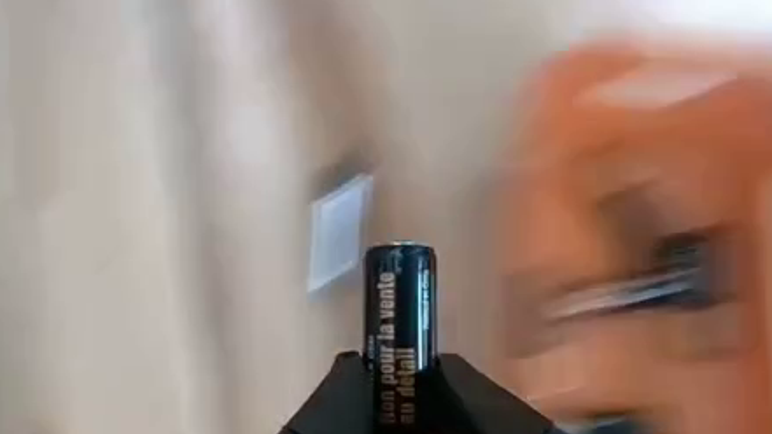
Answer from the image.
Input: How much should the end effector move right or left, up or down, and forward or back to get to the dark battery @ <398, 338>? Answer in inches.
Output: left by 0.1 in, up by 0.5 in, back by 0.3 in
